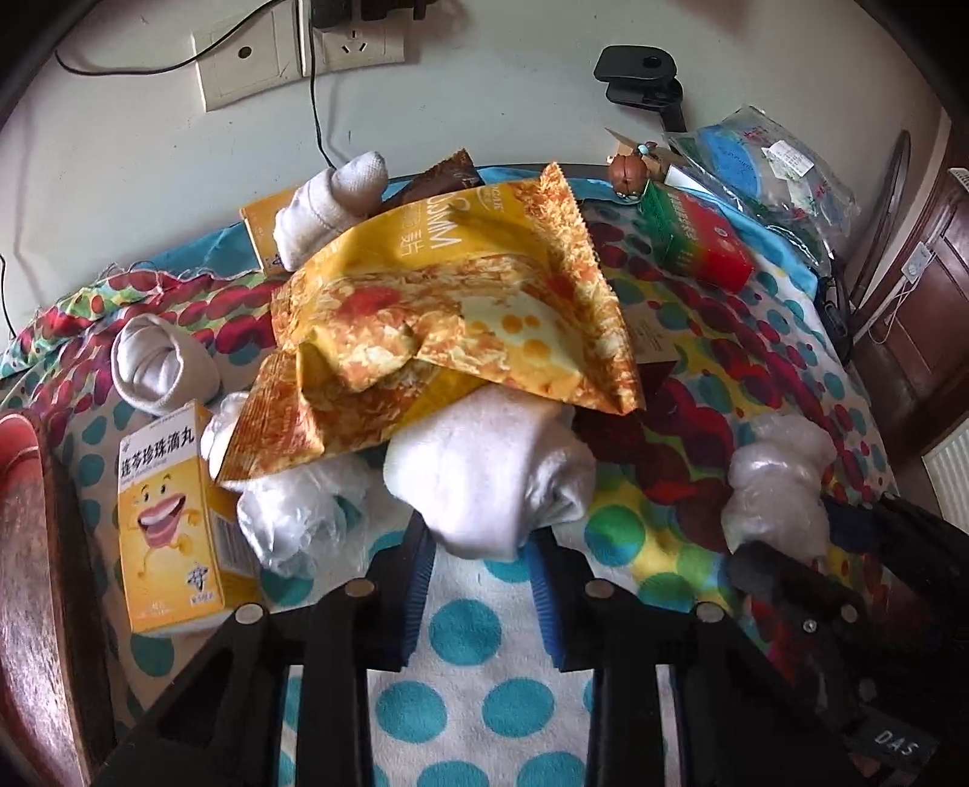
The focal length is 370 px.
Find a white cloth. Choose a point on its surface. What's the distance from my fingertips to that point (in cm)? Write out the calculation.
Where the fingertips would meet: pixel (477, 515), depth ≈ 13.1 cm
White cloth: pixel (492, 468), depth ≈ 9.6 cm
Forward = object depth - fingertip depth = 9.6 - 13.1 = -3.5 cm
Right of the fingertips ≈ 0.4 cm
Down from the fingertips ≈ -2.2 cm
Distance = √(forward² + right² + down²) = √((-3.5)² + 0.4² + (-2.2)²) = 4.2 cm
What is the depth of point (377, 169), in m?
0.148
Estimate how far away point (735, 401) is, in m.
0.169
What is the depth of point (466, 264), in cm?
10.9
